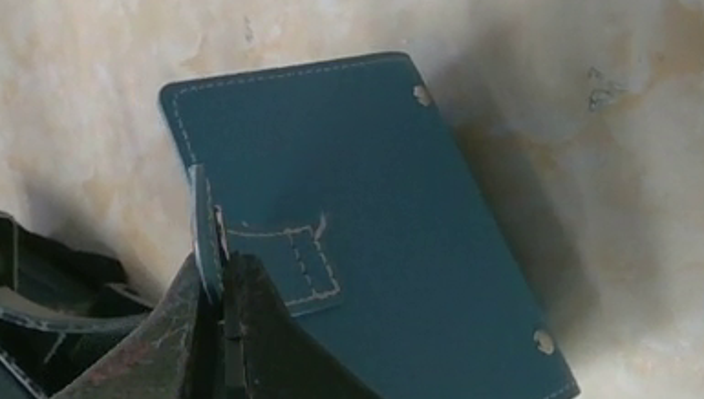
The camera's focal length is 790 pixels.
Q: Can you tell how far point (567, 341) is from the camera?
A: Around 0.257 m.
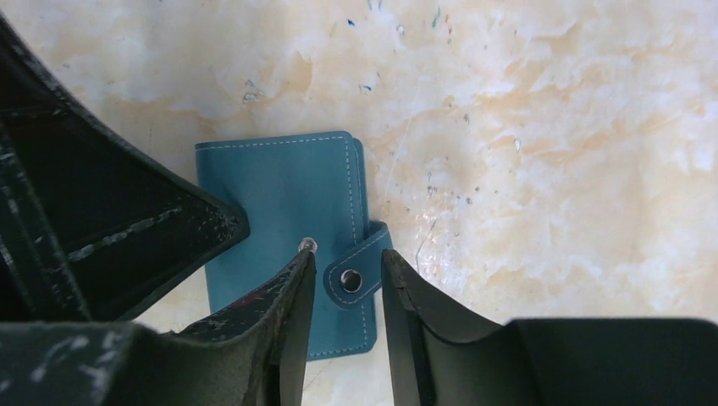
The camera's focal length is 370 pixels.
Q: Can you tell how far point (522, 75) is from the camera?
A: Around 0.192 m.
